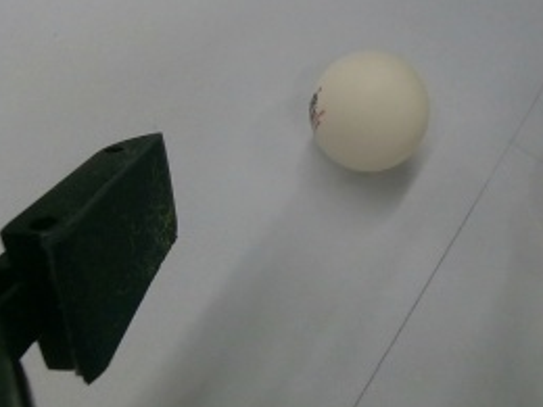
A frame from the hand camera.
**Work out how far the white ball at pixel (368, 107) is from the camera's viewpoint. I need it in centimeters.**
Its depth is about 13.6cm.

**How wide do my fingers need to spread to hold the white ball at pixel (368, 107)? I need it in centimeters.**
Roughly 3.7cm.

